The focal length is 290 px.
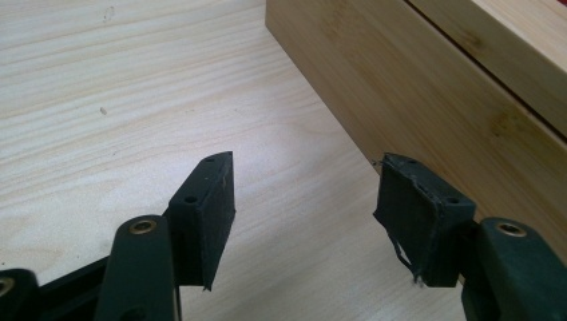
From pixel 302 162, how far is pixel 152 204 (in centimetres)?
7.4

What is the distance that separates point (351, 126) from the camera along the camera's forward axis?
15.4cm

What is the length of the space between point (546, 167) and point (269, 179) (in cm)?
10.2

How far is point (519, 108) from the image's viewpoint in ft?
0.260

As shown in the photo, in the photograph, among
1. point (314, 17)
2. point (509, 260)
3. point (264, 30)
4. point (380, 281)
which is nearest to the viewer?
point (509, 260)

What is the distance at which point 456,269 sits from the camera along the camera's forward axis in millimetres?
72

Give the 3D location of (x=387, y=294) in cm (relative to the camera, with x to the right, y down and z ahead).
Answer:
(4.4, 5.7, 12.2)

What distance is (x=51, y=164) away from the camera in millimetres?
136

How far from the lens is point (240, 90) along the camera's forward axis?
16.8cm

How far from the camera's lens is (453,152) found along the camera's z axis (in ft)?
0.339

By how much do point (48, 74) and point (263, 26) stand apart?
0.426 ft

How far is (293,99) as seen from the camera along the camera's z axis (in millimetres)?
168

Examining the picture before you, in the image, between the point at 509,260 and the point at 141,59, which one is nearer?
the point at 509,260

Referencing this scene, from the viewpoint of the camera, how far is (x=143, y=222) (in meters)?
0.068

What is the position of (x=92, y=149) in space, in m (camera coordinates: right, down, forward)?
(-0.094, -0.006, 0.142)

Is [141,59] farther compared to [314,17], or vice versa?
[141,59]

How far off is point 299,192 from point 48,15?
19.5 cm
